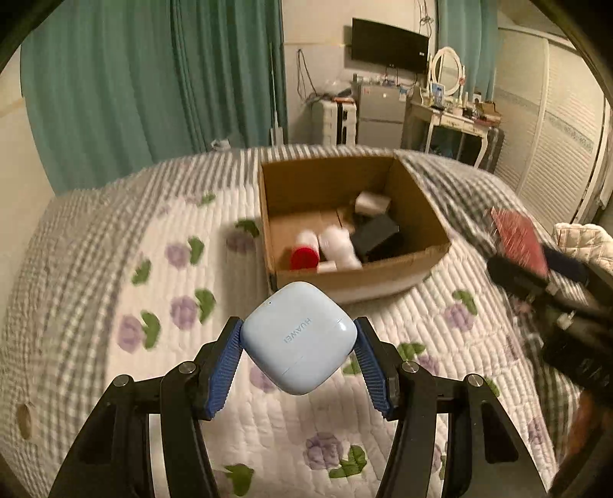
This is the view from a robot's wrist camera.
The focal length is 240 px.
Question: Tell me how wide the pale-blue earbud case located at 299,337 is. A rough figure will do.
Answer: 5 centimeters.

